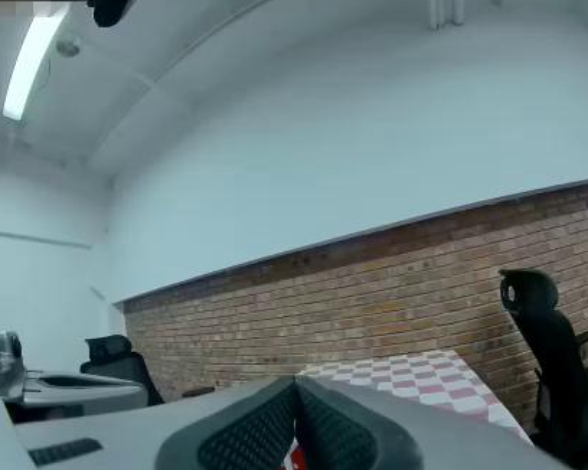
I need to know which of the point at column 446, row 175 and the point at column 275, row 253 is farther from the camera.
1. the point at column 275, row 253
2. the point at column 446, row 175
Answer:
1. the point at column 275, row 253
Where along the depth axis is the point at column 131, row 172, counting from the camera?
1. 46 in
2. 93 in
Answer:
2. 93 in
Next, the distance between the point at column 133, row 317 and the point at column 369, row 176.
1. 107 in
2. 51 in
Answer:
1. 107 in
need distance the point at column 275, row 253 to the point at column 446, row 175
1. 20 in
2. 39 in
3. 11 in
Answer:
2. 39 in
Camera-to-point at column 424, row 95 range?
1. 42 in
2. 28 in
Answer:
1. 42 in
Which of these two is further from the camera: the point at column 369, row 176, the point at column 133, row 317?
1. the point at column 369, row 176
2. the point at column 133, row 317
Answer:
2. the point at column 133, row 317
How far away from the viewer does the point at column 371, row 129 sit?
1. 363 in
2. 92 in
3. 46 in
4. 182 in
Answer:
3. 46 in
